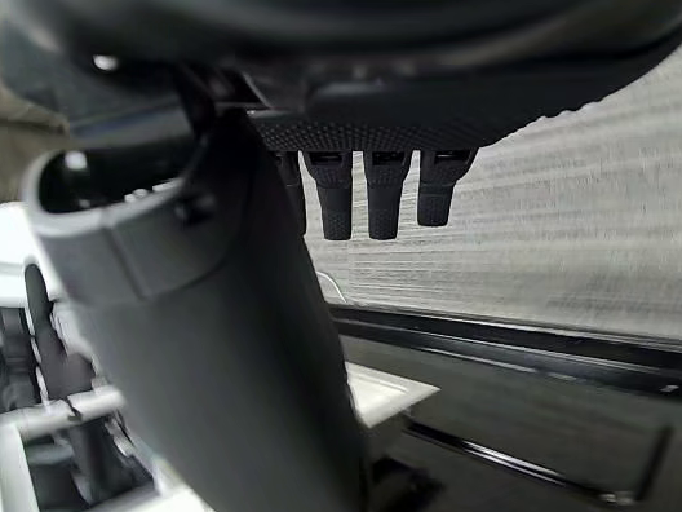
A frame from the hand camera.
[request] Could you work out the distance between pixel (425, 239) and pixel (289, 234)? In millimeters, please. Number only.
[reply] 745
[request] I'd like the distance from the camera to pixel (667, 189). In millimeters, please. Number only.
[reply] 476
[request] Which one is deeper in the image, pixel (425, 239) or pixel (309, 259)?
[reply] pixel (425, 239)
[request] How far does the camera sit from pixel (541, 172)? In millimeters, please. Number only.
[reply] 595
[request] Please compute the straight-line distance between pixel (592, 265) and pixel (309, 259). In millimeters, please. Number only.
[reply] 612
[request] Estimate how far from the lens pixel (592, 265) is. In millimeters, please. Number only.
[reply] 552
